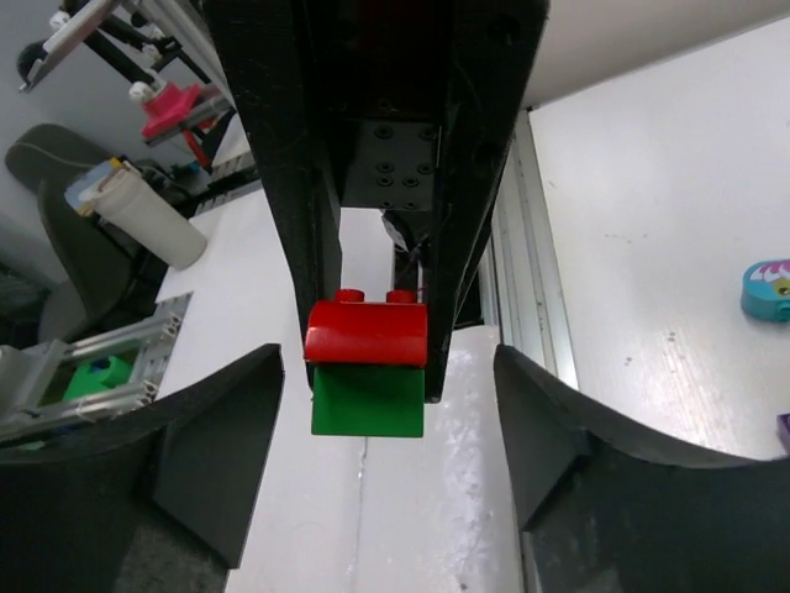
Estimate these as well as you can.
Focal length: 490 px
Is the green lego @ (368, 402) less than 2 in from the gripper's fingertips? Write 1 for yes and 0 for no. 1
